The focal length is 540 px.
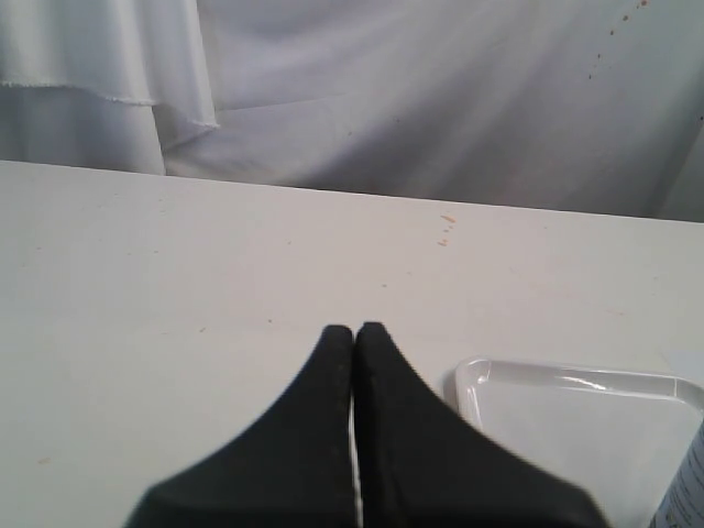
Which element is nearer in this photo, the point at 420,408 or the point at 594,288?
the point at 420,408

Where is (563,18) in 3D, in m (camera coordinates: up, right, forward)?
(0.300, 0.289, 0.742)

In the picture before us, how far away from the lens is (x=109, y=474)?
0.319 meters

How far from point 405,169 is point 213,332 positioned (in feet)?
1.631

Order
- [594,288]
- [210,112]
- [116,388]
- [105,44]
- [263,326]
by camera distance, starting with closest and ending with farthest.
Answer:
[116,388], [263,326], [594,288], [105,44], [210,112]

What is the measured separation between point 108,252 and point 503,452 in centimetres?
53.3

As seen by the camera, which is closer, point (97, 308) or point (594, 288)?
point (97, 308)

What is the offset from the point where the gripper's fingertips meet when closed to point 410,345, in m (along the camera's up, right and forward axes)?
(-0.054, 0.047, 0.317)

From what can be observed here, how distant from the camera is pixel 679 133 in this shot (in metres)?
0.814

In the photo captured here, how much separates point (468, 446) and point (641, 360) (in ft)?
1.432

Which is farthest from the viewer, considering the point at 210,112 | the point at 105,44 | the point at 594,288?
the point at 210,112

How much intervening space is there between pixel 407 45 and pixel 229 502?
2.554 feet

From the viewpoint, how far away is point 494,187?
0.867 m

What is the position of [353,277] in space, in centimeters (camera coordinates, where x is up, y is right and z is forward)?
(-3.7, 0.3, 52.2)

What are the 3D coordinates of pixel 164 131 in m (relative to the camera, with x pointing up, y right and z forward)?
(0.171, -0.294, 0.860)

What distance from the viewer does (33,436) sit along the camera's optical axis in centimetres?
34.0

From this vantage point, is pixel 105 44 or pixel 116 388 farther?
pixel 105 44

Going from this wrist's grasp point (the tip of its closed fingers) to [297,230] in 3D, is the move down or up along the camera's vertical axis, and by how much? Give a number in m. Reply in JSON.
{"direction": "up", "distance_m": 0.042}

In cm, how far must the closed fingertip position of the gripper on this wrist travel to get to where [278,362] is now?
30.2

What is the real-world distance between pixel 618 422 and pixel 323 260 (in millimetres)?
291

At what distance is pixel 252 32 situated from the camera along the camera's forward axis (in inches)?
30.73

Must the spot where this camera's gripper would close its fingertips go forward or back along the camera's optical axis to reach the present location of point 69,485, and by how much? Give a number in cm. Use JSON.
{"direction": "forward", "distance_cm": 19.1}

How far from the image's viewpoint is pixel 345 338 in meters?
0.107

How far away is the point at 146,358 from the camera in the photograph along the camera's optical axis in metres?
0.407

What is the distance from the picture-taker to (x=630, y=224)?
667 millimetres

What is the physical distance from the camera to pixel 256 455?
66 mm

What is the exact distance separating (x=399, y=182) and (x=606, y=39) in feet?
1.142
